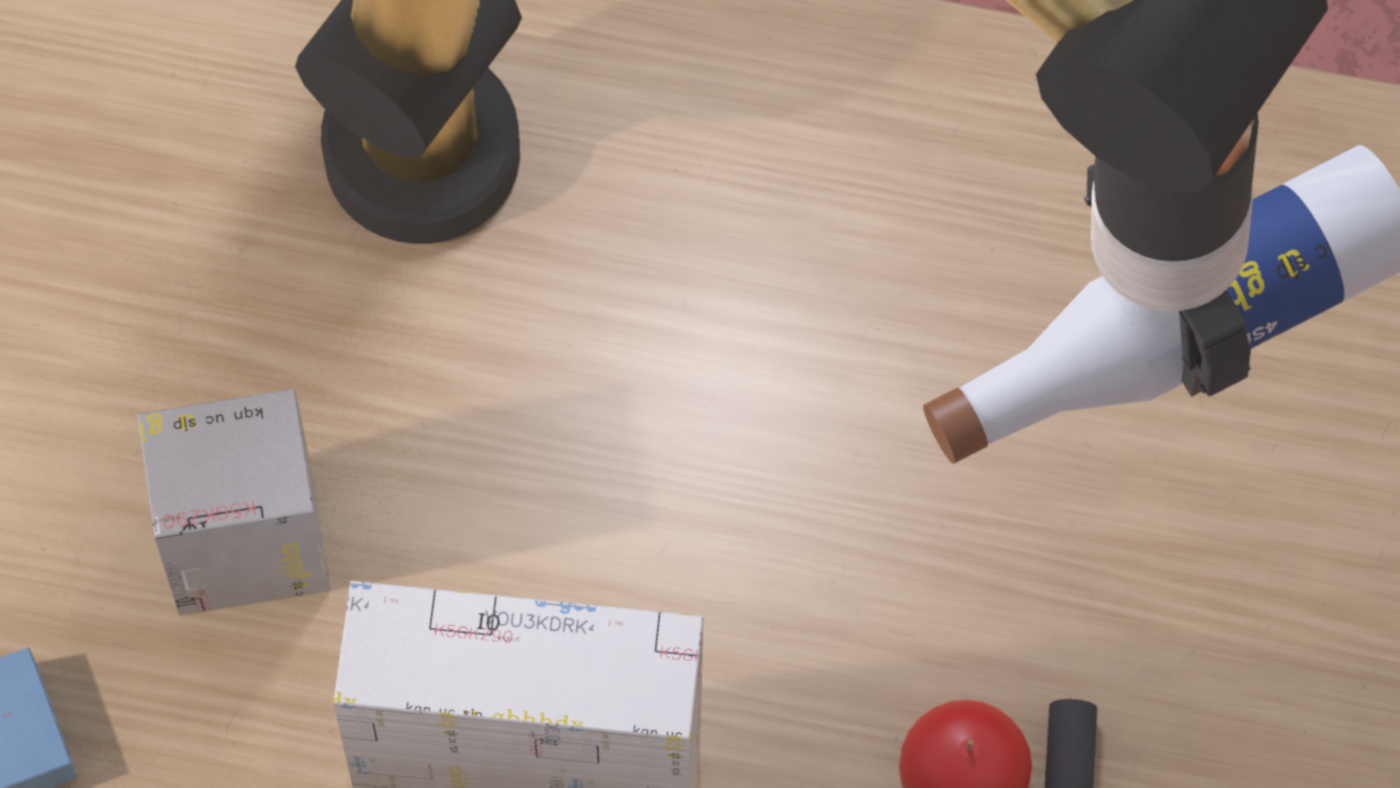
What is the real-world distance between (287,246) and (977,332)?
1.222 ft

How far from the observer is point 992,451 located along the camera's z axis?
236.7 cm

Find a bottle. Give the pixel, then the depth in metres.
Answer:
(1140, 347), 1.989 metres

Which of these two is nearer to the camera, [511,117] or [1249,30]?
[1249,30]

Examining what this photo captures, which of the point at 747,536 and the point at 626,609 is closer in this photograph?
the point at 626,609

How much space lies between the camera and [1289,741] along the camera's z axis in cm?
231.0

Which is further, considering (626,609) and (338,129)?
(338,129)

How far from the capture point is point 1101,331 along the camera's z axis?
78.43 inches

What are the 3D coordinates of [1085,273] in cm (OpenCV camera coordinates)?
(20.7, -6.5, 240.5)

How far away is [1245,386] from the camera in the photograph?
2382mm

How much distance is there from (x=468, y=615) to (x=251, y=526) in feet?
0.582

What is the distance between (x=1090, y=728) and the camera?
2.289 m

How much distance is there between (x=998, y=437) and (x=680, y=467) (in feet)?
1.267

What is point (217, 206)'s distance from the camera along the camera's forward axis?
7.925 feet

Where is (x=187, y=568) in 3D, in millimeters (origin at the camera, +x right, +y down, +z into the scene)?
(-259, 88, 2267)

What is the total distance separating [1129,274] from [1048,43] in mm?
570

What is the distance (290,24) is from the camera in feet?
8.057

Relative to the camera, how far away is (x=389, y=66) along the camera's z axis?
2248mm
